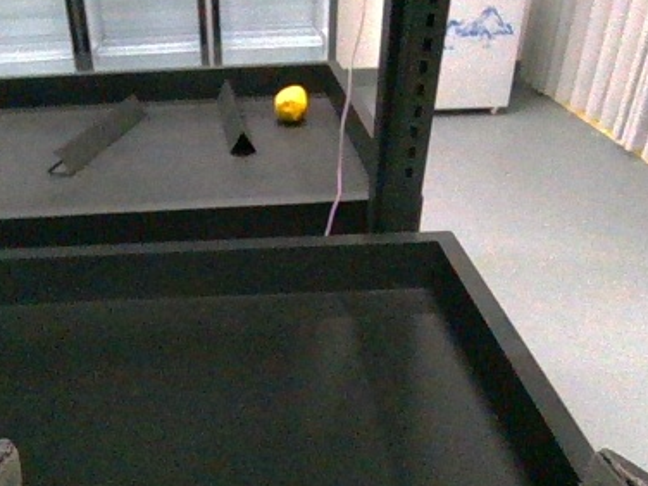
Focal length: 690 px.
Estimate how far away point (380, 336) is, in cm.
81.2
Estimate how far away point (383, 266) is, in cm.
87.5
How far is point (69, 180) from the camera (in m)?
1.20
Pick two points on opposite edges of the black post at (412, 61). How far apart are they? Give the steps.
True size ≈ 6.8 cm
Edge pixels: (381, 57), (439, 66)
Apparent size = √((439 - 381)² + (66 - 57)²) = 59 px
